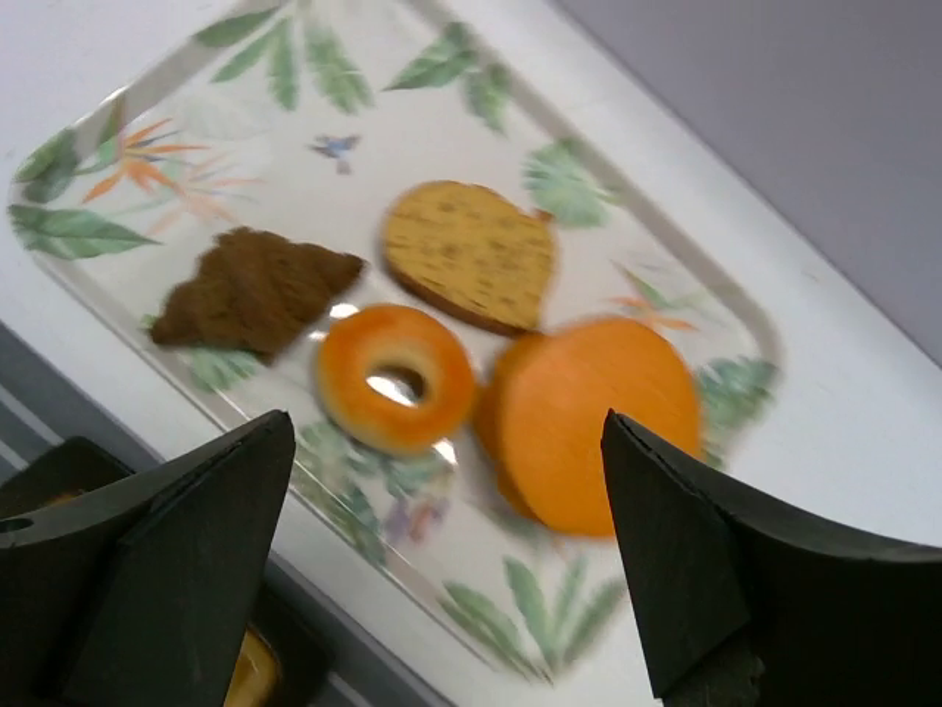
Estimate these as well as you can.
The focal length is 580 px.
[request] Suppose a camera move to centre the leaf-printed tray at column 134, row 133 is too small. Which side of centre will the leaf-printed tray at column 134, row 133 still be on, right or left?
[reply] Left.
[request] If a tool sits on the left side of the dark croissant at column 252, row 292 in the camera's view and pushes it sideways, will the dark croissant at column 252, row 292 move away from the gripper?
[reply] No.
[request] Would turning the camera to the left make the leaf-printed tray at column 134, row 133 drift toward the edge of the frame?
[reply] No.
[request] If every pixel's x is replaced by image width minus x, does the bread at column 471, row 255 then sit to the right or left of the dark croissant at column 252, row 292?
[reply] Left.
